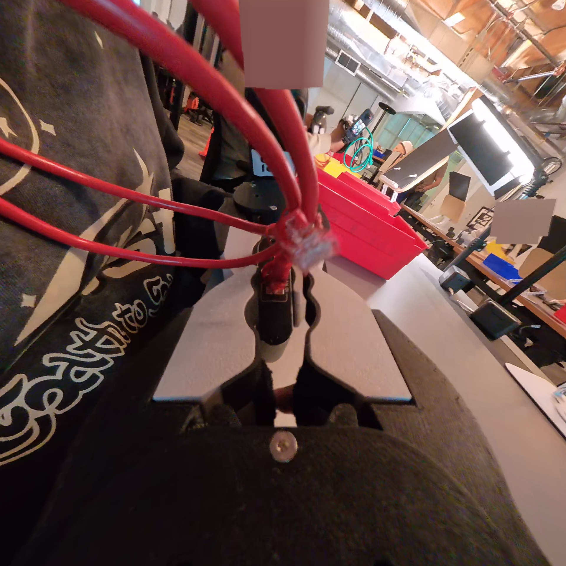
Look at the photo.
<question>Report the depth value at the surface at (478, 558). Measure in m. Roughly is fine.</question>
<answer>0.04 m.</answer>
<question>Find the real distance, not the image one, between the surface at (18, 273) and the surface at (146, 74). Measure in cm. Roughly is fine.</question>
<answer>24 cm.</answer>
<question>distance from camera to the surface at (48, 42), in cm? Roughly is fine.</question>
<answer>12 cm.</answer>
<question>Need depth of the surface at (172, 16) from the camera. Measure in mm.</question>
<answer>3283 mm.</answer>
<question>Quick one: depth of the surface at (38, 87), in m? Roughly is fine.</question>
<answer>0.12 m.</answer>
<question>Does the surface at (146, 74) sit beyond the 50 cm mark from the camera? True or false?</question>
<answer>False.</answer>
